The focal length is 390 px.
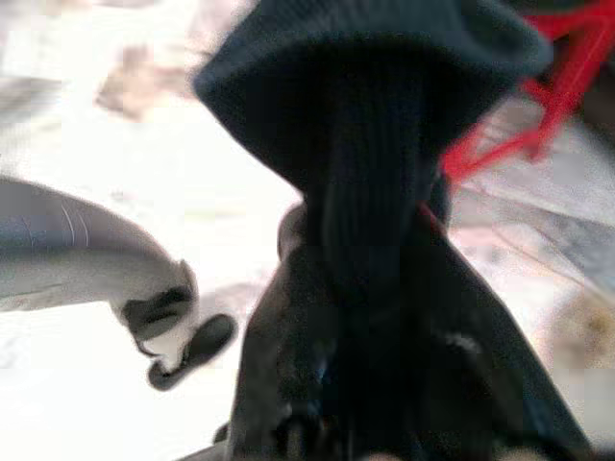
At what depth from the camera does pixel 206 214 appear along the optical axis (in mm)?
852

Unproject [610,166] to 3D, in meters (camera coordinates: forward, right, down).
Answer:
(0.819, 0.648, -0.128)

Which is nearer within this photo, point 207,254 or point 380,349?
point 380,349

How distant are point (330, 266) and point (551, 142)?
0.97m

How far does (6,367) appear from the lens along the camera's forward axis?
0.76 m

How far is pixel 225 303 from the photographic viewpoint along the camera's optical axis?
755mm

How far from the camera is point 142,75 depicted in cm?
102.2

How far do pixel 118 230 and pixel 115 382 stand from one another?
51.6 centimetres

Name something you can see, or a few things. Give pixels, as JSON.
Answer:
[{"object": "fabric", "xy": [375, 221]}]

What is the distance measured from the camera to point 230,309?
29.41 inches

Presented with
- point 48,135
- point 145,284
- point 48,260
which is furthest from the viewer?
point 48,135

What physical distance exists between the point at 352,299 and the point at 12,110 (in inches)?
50.45

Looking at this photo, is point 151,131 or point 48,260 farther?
point 151,131

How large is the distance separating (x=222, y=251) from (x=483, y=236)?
54.3cm

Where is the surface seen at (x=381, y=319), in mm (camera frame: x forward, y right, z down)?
(60, 12, 15)

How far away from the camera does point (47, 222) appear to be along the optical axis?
0.870 feet

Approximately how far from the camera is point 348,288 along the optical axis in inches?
2.42

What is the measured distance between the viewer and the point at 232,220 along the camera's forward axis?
843mm
